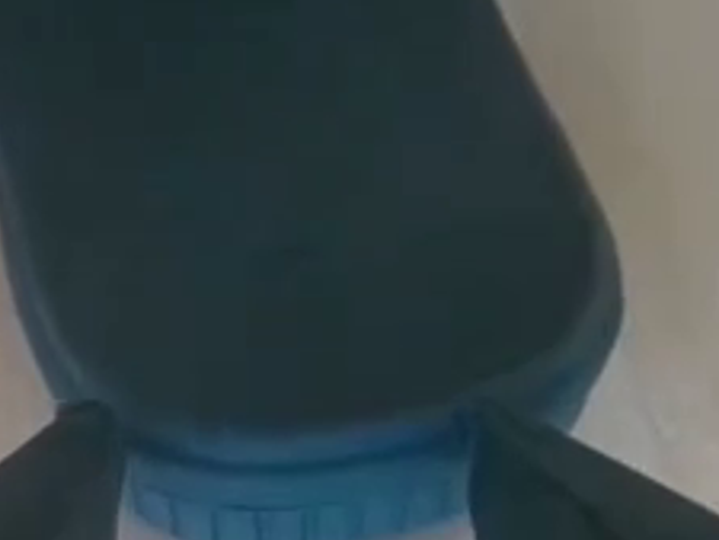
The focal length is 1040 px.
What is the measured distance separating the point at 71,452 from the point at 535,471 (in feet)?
0.138

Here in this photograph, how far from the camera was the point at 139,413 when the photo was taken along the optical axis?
0.393 feet

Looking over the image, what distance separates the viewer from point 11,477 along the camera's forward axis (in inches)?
3.39

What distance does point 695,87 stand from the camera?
0.197 metres

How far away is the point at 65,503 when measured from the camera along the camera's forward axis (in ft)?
0.271

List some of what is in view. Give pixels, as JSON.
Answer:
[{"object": "black slide", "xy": [244, 87]}]

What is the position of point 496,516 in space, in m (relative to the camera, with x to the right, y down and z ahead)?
(0.012, 0.023, 0.100)

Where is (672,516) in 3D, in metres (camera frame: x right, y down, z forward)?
(0.024, 0.020, 0.086)

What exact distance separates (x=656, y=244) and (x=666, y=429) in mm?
33

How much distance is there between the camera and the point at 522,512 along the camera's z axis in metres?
0.094

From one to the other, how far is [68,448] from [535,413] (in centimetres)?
5.8

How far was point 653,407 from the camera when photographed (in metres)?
0.159

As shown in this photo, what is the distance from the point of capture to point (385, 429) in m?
0.123

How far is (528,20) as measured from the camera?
0.204 meters
